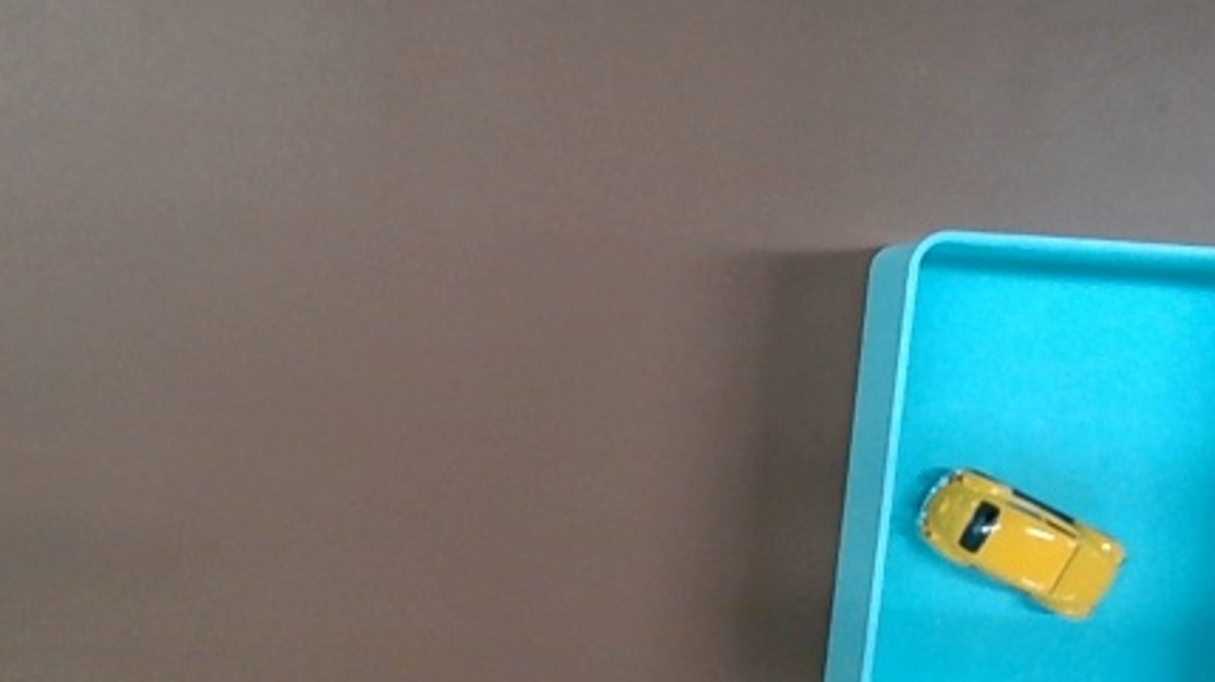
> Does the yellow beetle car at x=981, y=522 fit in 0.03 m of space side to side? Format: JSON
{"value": false}
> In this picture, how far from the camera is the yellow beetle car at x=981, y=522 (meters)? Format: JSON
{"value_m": 0.54}
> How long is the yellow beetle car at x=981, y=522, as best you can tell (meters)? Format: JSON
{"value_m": 0.10}
